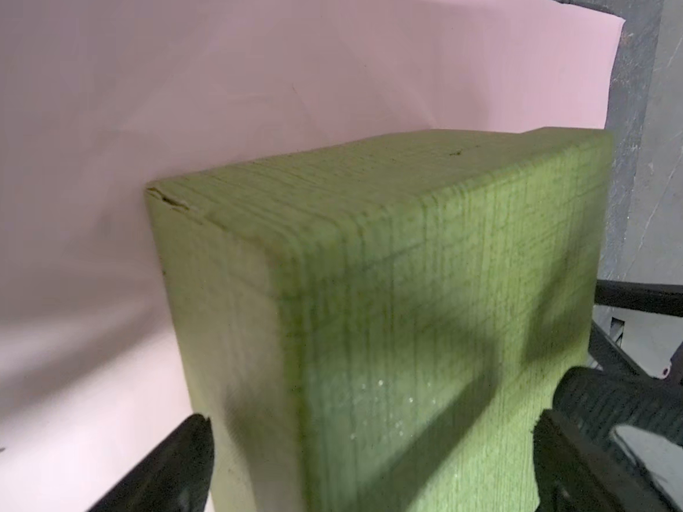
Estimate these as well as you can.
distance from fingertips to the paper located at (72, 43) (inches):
4.4
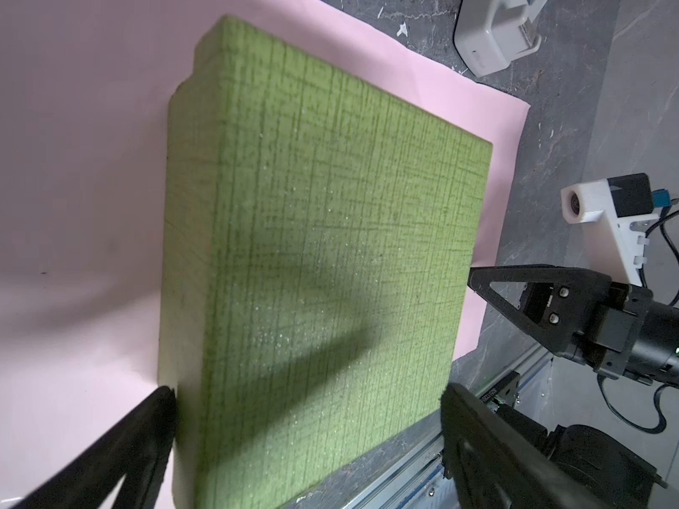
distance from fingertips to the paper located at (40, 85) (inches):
5.4
